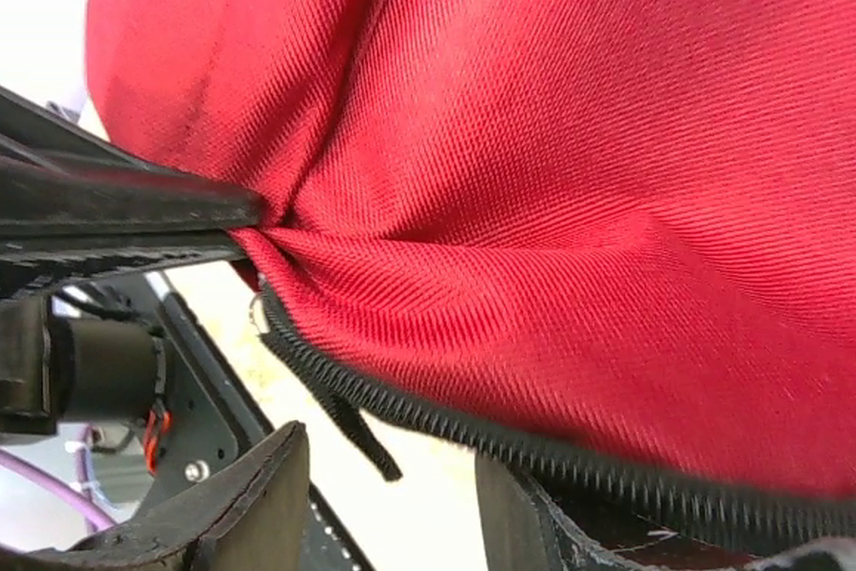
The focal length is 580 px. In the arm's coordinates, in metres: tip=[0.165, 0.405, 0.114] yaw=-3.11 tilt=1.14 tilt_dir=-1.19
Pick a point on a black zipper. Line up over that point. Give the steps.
Black zipper: at (772, 528)
Going straight down, the gripper lands at: (546, 439)
Gap right in the picture ~ 0.082 m
Gap up in the picture ~ -0.018 m
Picture right, in the arm's axes = (cos(yaw), sin(yaw)) = (cos(-3.11), sin(-3.11)) = (-1.000, -0.032)
Picture up, in the arm's axes = (-sin(yaw), cos(yaw)) = (0.032, -1.000)
Move = gap right * picture right + gap up * picture up = 0.082 * (-1.000, -0.032) + (-0.018) * (0.032, -1.000) = (-0.083, 0.015) m
Goal = tip + move = (0.165, 0.405) + (-0.083, 0.015) = (0.082, 0.420) m
Length of the move = sqrt((-0.083)**2 + 0.015**2) = 0.084 m
Already lined up (within 0.02 m)? 0.084 >= 0.02, so no
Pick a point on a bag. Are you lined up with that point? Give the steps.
Bag: at (535, 324)
Going straight down, the gripper lands at: (546, 439)
Gap right in the picture ~ 0.052 m
Gap up in the picture ~ 0.016 m
Picture right, in the arm's axes = (cos(yaw), sin(yaw)) = (cos(-3.11), sin(-3.11)) = (-1.000, -0.032)
Picture up, in the arm's axes = (-sin(yaw), cos(yaw)) = (0.032, -1.000)
Move = gap right * picture right + gap up * picture up = 0.052 * (-1.000, -0.032) + 0.016 * (0.032, -1.000) = (-0.051, -0.018) m
Goal = tip + move = (0.165, 0.405) + (-0.051, -0.018) = (0.114, 0.387) m
Length of the move = sqrt((-0.051)**2 + (-0.018)**2) = 0.054 m
Lined up (within 0.02 m)? 0.054 >= 0.02, so no
